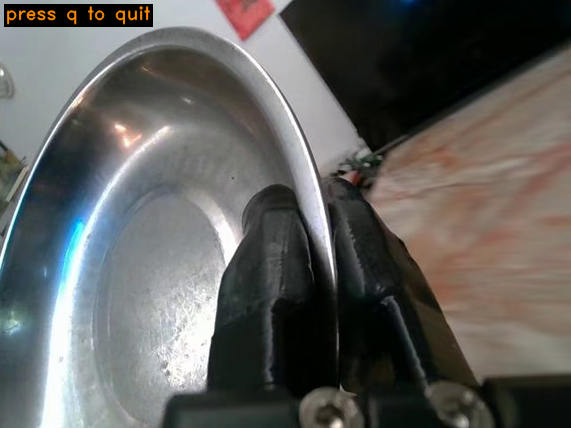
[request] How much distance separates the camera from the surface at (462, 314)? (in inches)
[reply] 13.6
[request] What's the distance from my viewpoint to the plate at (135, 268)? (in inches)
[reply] 6.0
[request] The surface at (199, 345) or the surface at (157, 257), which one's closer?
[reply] surface at (199, 345)
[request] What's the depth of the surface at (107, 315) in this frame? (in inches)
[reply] 6.3
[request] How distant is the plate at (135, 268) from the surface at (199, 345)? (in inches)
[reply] 2.1
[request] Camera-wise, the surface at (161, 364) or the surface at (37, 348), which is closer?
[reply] surface at (161, 364)
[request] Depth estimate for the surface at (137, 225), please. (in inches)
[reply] 6.3
